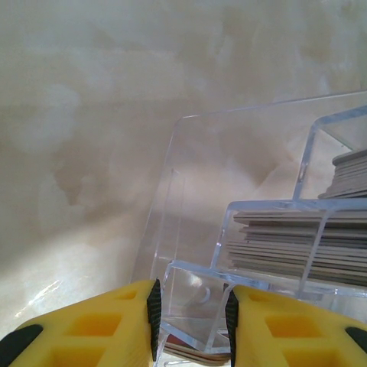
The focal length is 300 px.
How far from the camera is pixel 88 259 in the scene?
11.5 cm

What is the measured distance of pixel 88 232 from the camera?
0.373ft

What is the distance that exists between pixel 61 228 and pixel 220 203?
73 millimetres

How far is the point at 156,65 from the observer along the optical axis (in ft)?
0.40

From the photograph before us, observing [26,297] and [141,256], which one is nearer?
[26,297]

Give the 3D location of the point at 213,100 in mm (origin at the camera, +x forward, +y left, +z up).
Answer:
(138, -14, 38)

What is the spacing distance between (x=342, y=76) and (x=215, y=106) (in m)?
0.11

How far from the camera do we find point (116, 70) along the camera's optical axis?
0.11 meters

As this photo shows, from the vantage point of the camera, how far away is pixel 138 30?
116 mm

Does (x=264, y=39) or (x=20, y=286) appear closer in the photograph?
(x=20, y=286)

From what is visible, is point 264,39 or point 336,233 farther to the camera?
point 264,39

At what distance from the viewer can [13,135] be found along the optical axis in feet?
0.32

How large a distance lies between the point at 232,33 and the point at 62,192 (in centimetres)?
10.4

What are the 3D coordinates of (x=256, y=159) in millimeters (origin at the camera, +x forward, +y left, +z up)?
(157, -38, 13)

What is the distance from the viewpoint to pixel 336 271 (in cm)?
7.0

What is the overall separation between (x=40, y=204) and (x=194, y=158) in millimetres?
66

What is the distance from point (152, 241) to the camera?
0.423 ft
